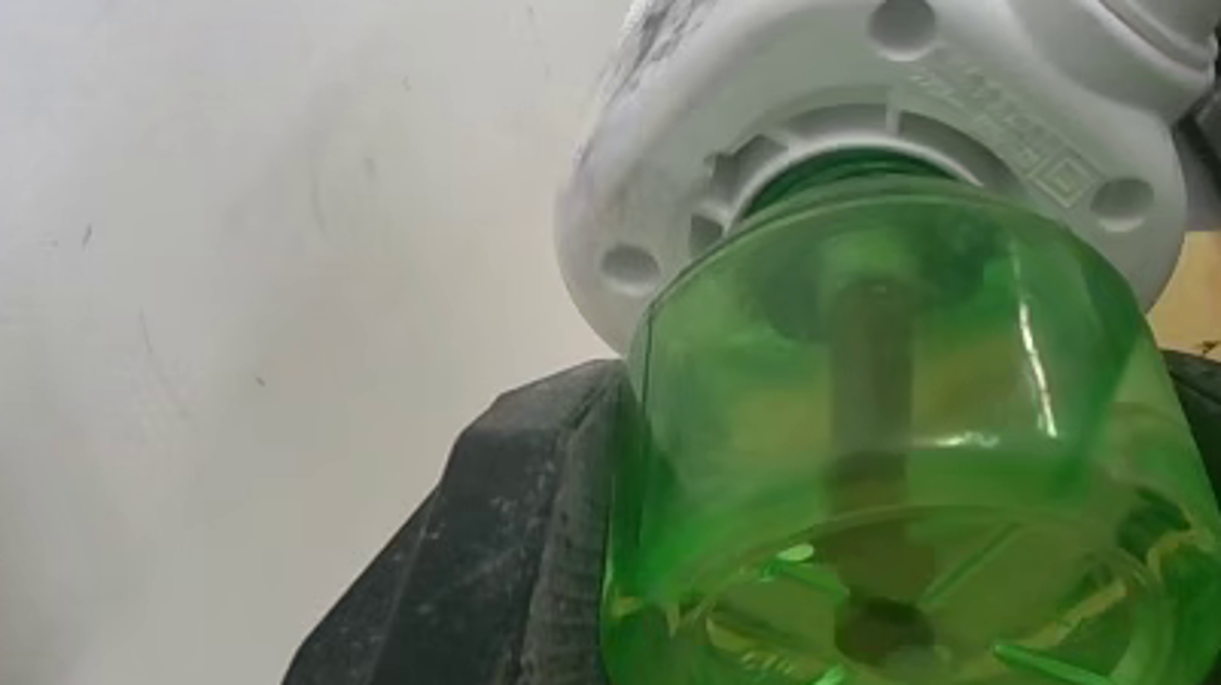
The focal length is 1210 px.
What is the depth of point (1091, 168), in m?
0.102
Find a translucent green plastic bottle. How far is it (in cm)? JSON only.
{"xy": [921, 549], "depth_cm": 7.7}
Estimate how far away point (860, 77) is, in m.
0.098
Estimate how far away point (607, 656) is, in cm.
8.0
